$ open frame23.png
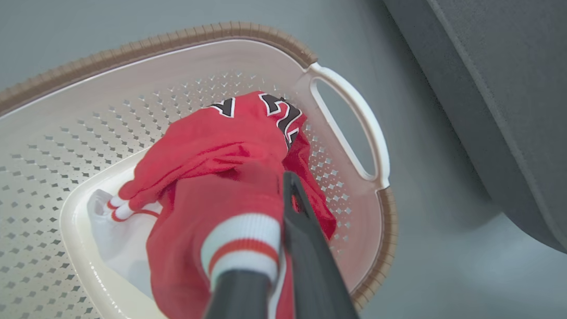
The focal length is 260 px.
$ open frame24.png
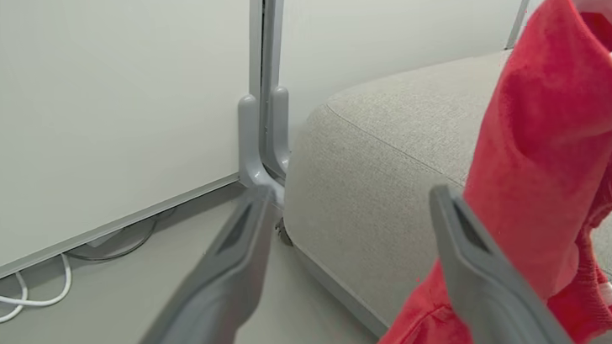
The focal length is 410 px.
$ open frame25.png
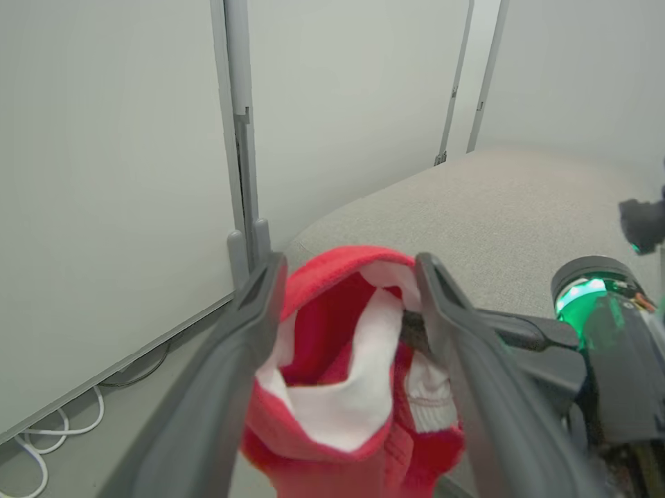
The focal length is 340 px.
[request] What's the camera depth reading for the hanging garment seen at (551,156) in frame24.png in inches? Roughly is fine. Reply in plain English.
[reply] Depth: 5 in.
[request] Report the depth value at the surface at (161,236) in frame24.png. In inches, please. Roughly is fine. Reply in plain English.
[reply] About 32 in.
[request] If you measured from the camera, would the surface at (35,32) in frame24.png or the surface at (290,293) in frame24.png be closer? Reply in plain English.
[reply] It looks like the surface at (35,32) in frame24.png is nearer.
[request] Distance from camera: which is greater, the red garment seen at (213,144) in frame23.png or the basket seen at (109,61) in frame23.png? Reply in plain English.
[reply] The basket is further away.
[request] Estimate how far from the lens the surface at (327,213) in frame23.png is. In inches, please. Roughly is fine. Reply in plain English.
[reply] I'd say 9 in.
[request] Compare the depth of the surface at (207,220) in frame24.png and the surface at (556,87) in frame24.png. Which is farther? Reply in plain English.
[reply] The farther one is the surface at (207,220) in frame24.png.
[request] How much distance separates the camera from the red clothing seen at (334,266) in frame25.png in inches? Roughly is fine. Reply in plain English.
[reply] It's 4 in away.
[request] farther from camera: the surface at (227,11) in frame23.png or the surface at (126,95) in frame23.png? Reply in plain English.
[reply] the surface at (227,11) in frame23.png
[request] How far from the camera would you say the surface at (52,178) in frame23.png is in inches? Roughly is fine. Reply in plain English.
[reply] Roughly 9 in.
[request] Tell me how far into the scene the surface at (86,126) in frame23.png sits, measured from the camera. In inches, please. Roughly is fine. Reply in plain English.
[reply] About 8 in.
